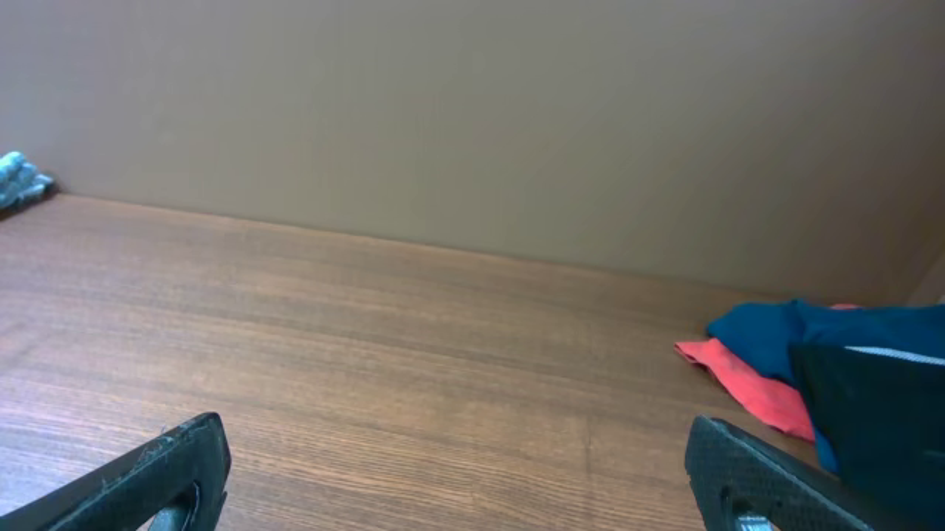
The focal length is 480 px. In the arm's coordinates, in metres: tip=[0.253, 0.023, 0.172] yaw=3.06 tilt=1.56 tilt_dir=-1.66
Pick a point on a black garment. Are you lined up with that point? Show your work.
Black garment: pixel (874, 396)
Where the gripper would land, going straight down: below the picture
Error right in the picture ≈ 0.314 m
Error up in the picture ≈ 0.202 m
Picture right, in the arm's axes = (cos(yaw), sin(yaw)) = (cos(3.06), sin(3.06)) = (-0.997, 0.082)
Picture up, in the arm's axes = (-sin(yaw), cos(yaw)) = (-0.082, -0.997)
Move = error right · picture right + error up · picture up = 0.314 · (-0.997, 0.082) + 0.202 · (-0.082, -0.997) = (-0.330, -0.176) m
New position = tip + move = (0.253, 0.023) + (-0.330, -0.176) = (-0.077, -0.153) m
Length of the move = √((-0.330)² + (-0.176)²) = 0.374 m
Lined up (within 0.02 m)? 0.374 ≥ 0.02, so no
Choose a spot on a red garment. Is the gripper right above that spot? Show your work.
Red garment: pixel (772, 400)
Where the gripper would land, going straight down: below the picture
Error right in the picture ≈ 0.274 m
Error up in the picture ≈ 0.239 m
Picture right, in the arm's axes = (cos(yaw), sin(yaw)) = (cos(3.06), sin(3.06)) = (-0.997, 0.082)
Picture up, in the arm's axes = (-sin(yaw), cos(yaw)) = (-0.082, -0.997)
Move = error right · picture right + error up · picture up = 0.274 · (-0.997, 0.082) + 0.239 · (-0.082, -0.997) = (-0.293, -0.216) m
New position = tip + move = (0.253, 0.023) + (-0.293, -0.216) = (-0.040, -0.193) m
Length of the move = √((-0.293)² + (-0.216)²) = 0.364 m
Lined up (within 0.02 m)? 0.364 ≥ 0.02, so no
